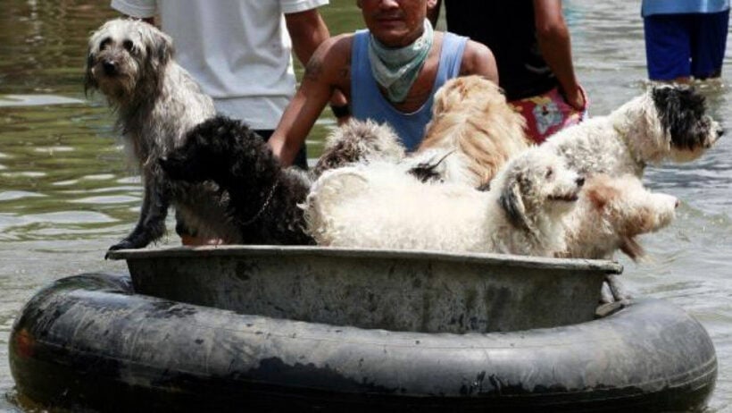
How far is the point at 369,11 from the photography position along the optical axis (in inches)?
507

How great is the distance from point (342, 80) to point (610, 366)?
3.19 m

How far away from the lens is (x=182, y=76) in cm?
1348

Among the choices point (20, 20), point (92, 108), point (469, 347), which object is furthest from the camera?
point (20, 20)

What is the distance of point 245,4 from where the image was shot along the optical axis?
555 inches

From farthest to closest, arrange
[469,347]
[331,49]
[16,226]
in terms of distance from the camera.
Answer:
[16,226] → [331,49] → [469,347]

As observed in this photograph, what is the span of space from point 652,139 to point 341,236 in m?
1.42

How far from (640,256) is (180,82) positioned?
282 centimetres

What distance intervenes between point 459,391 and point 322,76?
345cm

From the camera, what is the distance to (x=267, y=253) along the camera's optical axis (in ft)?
34.5

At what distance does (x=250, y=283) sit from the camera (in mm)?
10812

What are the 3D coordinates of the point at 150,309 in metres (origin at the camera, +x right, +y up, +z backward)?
(-0.70, -0.34, -10.78)

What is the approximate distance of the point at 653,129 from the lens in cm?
1168

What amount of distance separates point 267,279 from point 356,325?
329 mm

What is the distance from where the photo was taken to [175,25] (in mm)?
14253

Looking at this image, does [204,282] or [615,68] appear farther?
[615,68]

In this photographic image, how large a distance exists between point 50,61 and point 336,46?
62.4ft

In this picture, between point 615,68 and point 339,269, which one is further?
point 615,68

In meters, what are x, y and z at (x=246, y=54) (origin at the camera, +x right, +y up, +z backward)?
(-0.51, 0.65, -14.22)

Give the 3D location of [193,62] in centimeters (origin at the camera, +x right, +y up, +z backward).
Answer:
(-75, 63, -1431)

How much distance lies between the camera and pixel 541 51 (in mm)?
14837

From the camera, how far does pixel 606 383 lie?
34.0ft

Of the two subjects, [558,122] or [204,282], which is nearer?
[204,282]
